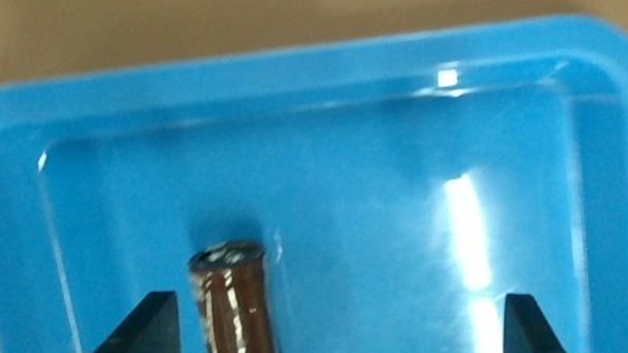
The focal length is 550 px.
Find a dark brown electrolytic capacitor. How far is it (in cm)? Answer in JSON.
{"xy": [237, 330], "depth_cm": 20.3}
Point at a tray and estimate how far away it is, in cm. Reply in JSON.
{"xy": [343, 124], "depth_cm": 22.2}
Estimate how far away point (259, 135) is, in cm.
22.1
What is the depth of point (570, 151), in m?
0.227
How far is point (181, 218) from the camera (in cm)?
22.4
